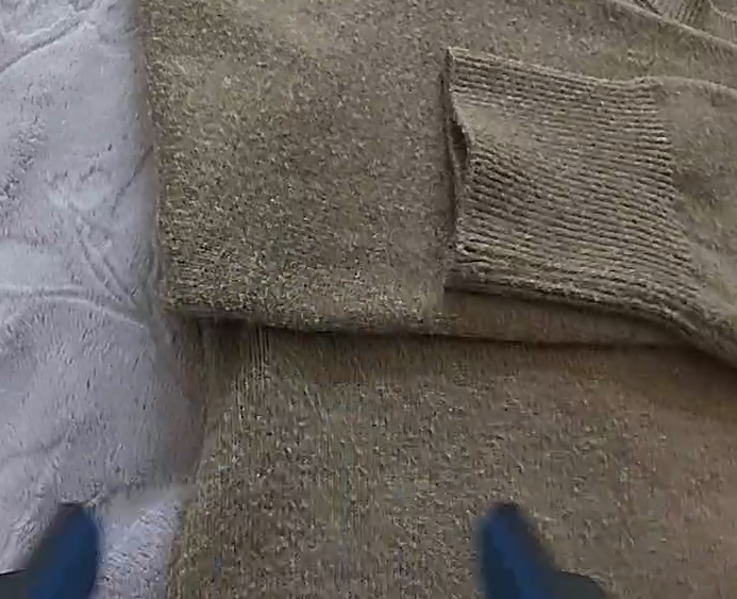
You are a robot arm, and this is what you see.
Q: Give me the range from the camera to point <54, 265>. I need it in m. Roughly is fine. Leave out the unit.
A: 0.14
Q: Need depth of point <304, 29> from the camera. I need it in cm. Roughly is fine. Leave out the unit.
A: 17
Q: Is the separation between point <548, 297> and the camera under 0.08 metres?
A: No
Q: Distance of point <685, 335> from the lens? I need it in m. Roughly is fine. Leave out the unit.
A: 0.16
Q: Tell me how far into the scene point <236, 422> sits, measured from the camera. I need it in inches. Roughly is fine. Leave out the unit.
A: 6
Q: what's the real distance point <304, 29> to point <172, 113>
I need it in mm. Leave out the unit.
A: 45
